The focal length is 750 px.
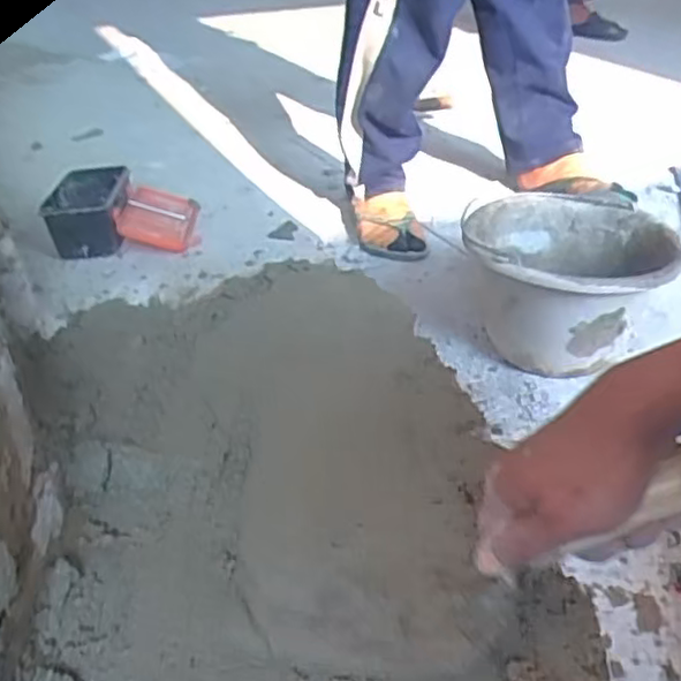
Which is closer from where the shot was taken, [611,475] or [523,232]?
[611,475]

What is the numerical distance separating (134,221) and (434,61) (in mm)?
508

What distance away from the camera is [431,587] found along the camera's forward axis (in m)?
0.455

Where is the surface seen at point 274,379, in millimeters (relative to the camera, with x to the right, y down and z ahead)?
(-57, 34, 650)

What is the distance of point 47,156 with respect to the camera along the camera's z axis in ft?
3.928

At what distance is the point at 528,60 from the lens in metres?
1.270

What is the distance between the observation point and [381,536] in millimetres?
500

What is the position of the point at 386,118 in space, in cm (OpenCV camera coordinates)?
(7.2, -34.7, 116.9)

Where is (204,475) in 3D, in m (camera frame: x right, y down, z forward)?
(-0.099, 0.099, 0.549)

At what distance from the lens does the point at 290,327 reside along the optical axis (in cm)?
71.3

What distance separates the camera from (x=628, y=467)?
0.369 meters

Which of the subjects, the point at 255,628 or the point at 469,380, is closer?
the point at 255,628

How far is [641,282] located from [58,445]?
0.598 meters

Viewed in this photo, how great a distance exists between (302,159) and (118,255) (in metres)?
0.821

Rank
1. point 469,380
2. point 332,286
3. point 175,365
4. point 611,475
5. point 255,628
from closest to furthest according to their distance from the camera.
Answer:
point 611,475
point 255,628
point 175,365
point 332,286
point 469,380

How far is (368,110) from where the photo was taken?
115.9 cm

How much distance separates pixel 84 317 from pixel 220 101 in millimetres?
1390

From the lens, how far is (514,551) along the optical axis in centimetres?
39.3

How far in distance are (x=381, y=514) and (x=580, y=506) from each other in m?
0.181

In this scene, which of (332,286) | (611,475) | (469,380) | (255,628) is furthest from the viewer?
(469,380)

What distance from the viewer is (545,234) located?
1001mm

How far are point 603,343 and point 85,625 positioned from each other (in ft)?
2.132

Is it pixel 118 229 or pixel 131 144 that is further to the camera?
pixel 131 144
